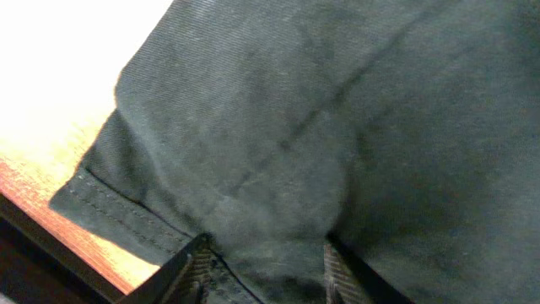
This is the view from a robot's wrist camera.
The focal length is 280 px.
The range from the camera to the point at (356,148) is 7cm.
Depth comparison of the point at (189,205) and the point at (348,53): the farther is the point at (189,205).
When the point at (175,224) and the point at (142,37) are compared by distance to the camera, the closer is the point at (142,37).
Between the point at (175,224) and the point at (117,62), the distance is 6cm.
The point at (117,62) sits 7cm from the camera.
